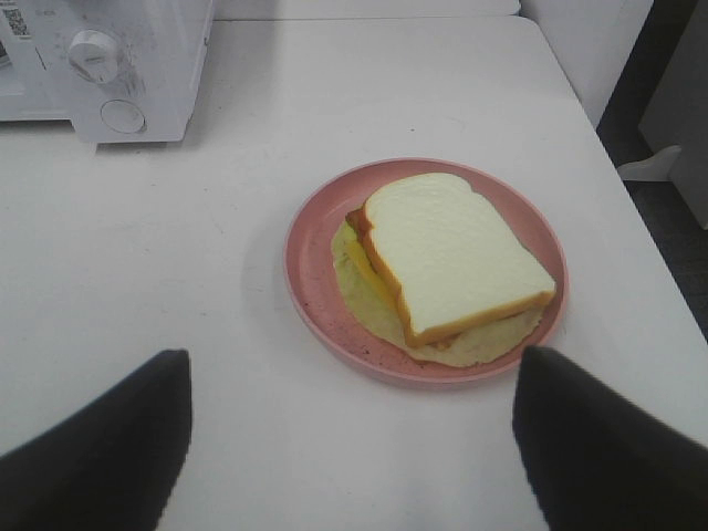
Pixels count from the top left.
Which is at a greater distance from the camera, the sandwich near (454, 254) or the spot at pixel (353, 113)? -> That's the spot at pixel (353, 113).
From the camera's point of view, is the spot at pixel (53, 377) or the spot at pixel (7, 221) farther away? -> The spot at pixel (7, 221) lies farther out.
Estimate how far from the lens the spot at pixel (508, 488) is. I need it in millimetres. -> 336 millimetres or so.
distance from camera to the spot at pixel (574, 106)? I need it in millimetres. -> The camera is 579 millimetres from the spot at pixel (574, 106).
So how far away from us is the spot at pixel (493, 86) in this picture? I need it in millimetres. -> It's about 600 millimetres away.
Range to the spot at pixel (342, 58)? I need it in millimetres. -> Its depth is about 633 millimetres.
